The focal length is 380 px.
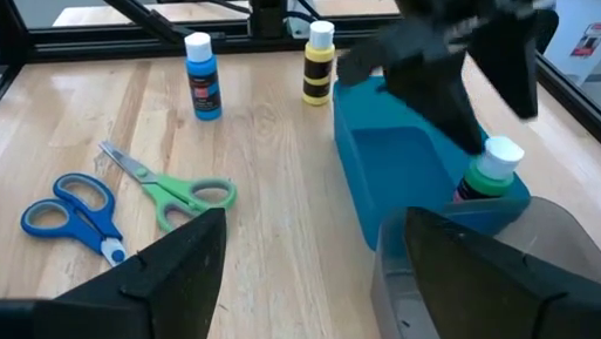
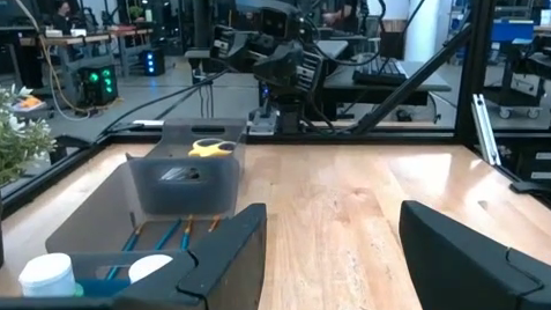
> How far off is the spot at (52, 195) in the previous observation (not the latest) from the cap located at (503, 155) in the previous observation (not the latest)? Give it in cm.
40.6 centimetres.
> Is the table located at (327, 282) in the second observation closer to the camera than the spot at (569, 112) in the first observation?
Yes.
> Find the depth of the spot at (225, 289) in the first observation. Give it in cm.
31.0 centimetres.
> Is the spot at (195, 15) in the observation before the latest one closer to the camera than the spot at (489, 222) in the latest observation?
No.
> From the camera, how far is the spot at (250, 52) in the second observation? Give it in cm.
57.9 centimetres.
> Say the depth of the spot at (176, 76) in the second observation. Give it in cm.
493.3 centimetres.
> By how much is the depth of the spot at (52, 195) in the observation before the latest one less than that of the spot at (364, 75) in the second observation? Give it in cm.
65.1 centimetres.
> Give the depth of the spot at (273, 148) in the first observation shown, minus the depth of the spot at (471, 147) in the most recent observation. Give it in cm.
-30.2 centimetres.
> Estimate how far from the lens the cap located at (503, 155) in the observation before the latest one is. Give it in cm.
28.6 centimetres.
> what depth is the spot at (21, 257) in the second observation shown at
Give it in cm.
41.7 centimetres.
